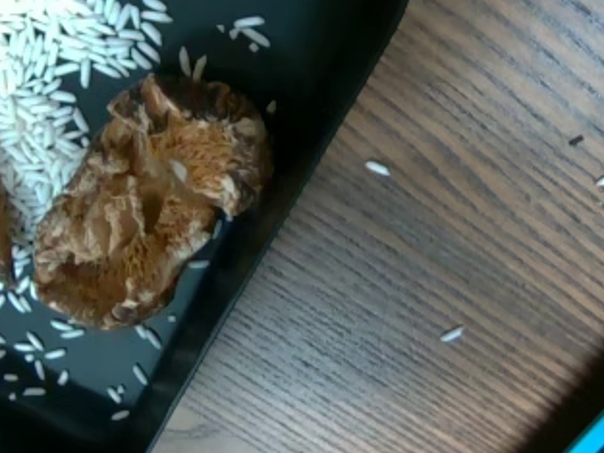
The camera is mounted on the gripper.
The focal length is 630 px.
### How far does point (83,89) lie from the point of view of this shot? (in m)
0.155 m

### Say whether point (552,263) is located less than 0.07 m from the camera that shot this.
no

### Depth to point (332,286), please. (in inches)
6.6 in

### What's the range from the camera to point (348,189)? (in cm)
15.9 cm

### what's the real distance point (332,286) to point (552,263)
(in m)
0.057 m

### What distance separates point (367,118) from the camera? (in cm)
15.2 cm

